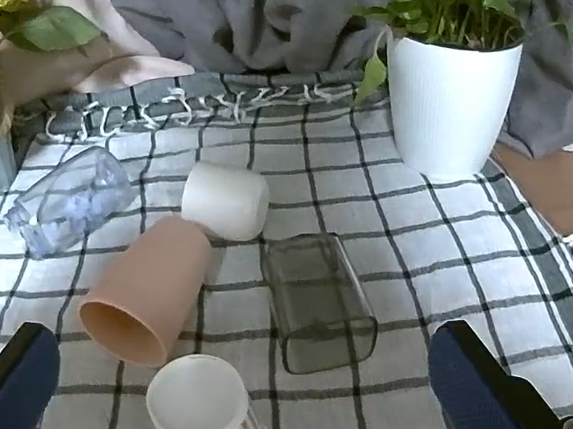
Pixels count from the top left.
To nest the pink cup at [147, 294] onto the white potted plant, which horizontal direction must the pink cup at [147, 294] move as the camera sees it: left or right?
Right.

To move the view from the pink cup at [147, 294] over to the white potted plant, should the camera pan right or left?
Right.

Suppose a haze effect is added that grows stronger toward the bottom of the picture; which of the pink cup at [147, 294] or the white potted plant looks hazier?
The pink cup.

